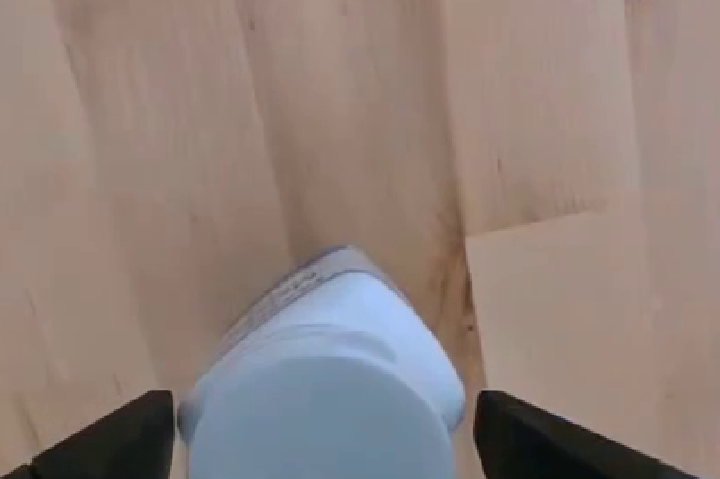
Relative to the jaws, the side-to-side position of the white bottle is 4 mm to the left.
In the gripper frame, the white bottle's up/down displacement from the approach line is 17 mm up.
